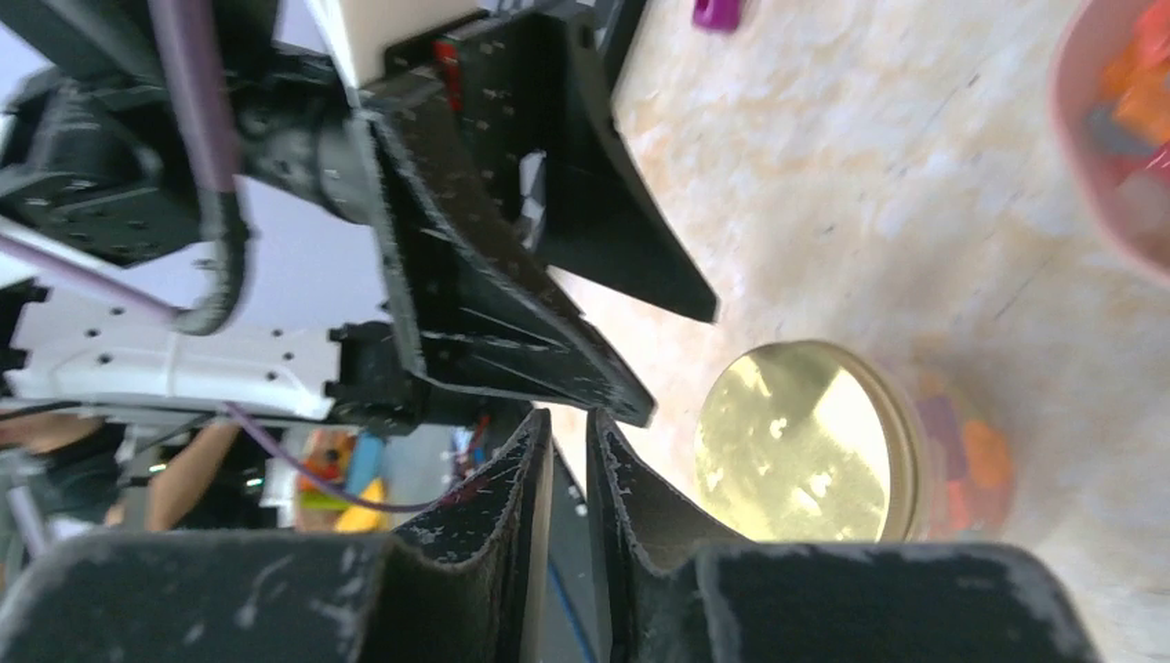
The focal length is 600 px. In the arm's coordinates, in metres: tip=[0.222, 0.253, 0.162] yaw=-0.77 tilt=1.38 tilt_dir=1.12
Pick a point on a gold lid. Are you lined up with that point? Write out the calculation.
Gold lid: at (802, 435)
Spot straight below the gripper: (791, 445)
Error right in the image ≈ 0.005 m
Error up in the image ≈ 0.002 m
Image right, in the arm's axes = (cos(yaw), sin(yaw)) = (cos(-0.77), sin(-0.77)) = (0.718, -0.696)
Image up, in the arm's axes = (-sin(yaw), cos(yaw)) = (0.696, 0.718)
Move = error right × image right + error up × image up = 0.005 × (0.718, -0.696) + 0.002 × (0.696, 0.718) = (0.005, -0.002) m
Goal = tip + move = (0.222, 0.253) + (0.005, -0.002) = (0.227, 0.251) m
Distance to move = √(0.005² + (-0.002)²) = 0.005 m
Lined up (within 0.02 m)? 0.005 < 0.02, so yes
